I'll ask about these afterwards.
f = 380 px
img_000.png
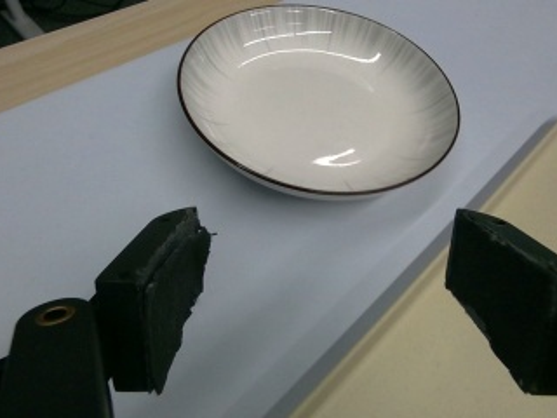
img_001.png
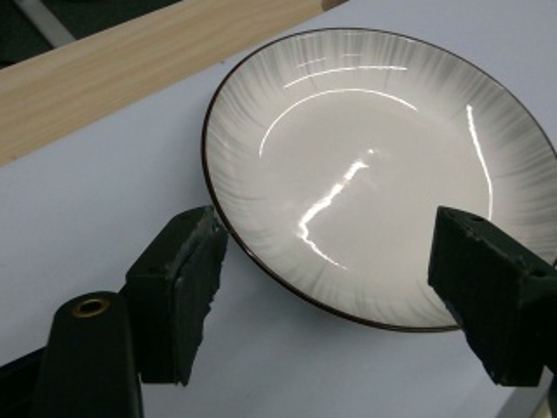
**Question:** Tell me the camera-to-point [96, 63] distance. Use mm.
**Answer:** 271mm

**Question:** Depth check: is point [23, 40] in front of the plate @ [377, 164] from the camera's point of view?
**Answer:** no

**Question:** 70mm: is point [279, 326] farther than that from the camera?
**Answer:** yes

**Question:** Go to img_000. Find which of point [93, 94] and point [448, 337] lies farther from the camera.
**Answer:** point [93, 94]

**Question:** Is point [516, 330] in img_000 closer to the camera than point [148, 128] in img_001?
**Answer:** yes

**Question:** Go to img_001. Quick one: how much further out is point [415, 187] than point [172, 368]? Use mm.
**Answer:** 143mm

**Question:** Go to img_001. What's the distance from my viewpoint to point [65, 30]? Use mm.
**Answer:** 1128mm

